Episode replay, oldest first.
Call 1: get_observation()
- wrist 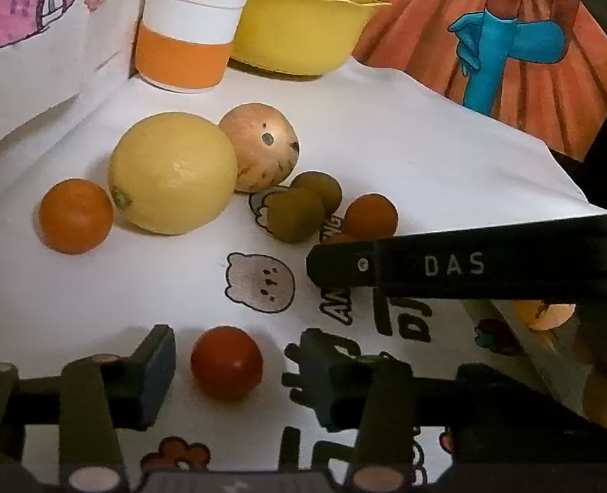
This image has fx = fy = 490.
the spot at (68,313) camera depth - 17 centimeters
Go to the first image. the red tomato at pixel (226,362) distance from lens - 16 centimeters
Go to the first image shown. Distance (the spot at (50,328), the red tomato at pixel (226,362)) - 7 centimeters
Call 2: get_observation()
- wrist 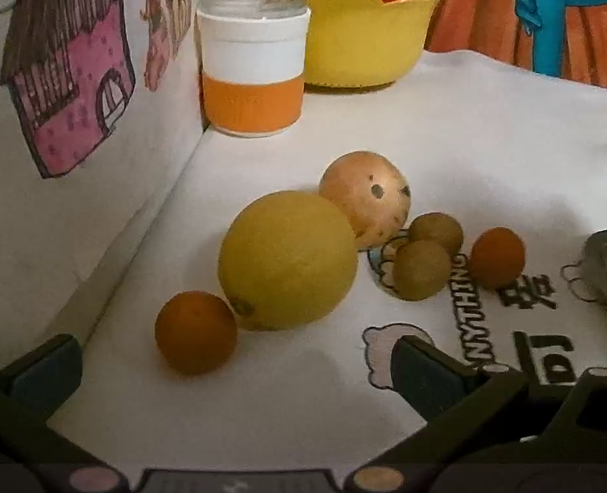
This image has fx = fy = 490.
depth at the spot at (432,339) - 21 centimeters
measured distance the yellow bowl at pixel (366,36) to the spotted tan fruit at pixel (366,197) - 21 centimeters
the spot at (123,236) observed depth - 23 centimeters
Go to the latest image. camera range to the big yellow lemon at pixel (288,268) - 19 centimeters
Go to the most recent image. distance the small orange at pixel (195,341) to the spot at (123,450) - 5 centimeters
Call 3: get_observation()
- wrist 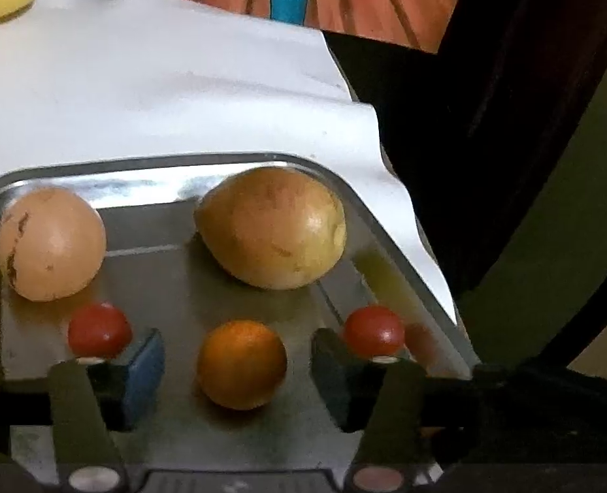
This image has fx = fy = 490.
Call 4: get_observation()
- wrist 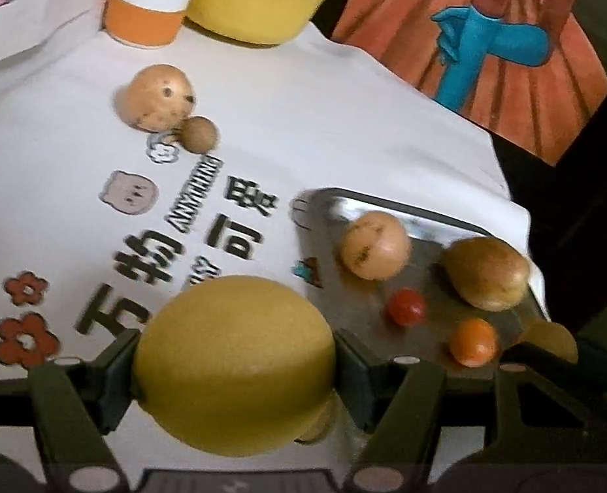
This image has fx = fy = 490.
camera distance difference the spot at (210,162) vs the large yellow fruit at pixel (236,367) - 23 centimeters
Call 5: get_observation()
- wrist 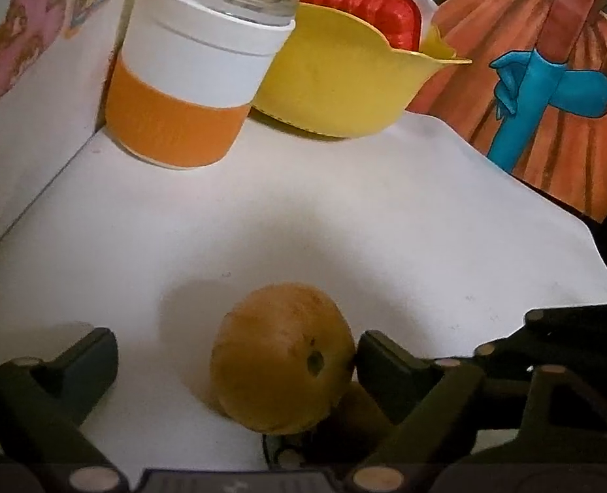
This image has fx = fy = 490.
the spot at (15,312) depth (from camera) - 15 centimeters
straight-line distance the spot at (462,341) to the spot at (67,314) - 20 centimeters
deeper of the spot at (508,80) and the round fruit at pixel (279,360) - The spot at (508,80)
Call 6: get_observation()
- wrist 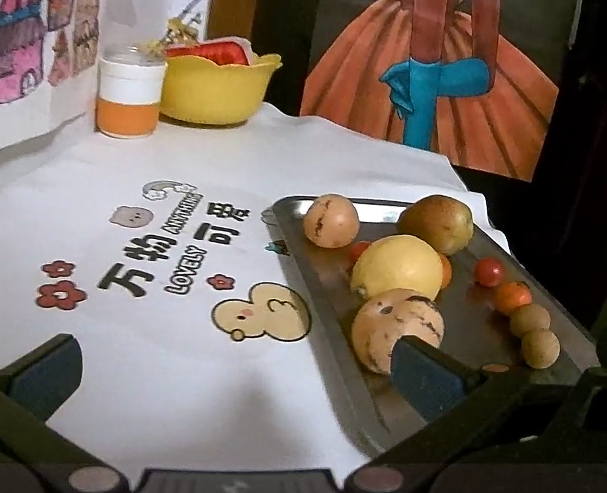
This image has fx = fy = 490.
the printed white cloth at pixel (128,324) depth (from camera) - 26 centimeters
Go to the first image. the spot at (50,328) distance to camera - 16 centimeters
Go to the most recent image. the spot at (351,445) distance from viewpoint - 22 centimeters
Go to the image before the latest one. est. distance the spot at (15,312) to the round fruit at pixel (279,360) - 9 centimeters
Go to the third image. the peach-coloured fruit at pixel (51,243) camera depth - 17 centimeters
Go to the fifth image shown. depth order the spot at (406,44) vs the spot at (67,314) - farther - The spot at (406,44)
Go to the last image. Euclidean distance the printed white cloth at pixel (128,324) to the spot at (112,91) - 37 centimeters
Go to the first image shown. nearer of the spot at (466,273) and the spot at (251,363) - The spot at (466,273)
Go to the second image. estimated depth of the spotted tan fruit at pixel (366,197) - 24 centimeters
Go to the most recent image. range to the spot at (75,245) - 32 centimeters
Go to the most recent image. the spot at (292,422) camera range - 23 centimeters
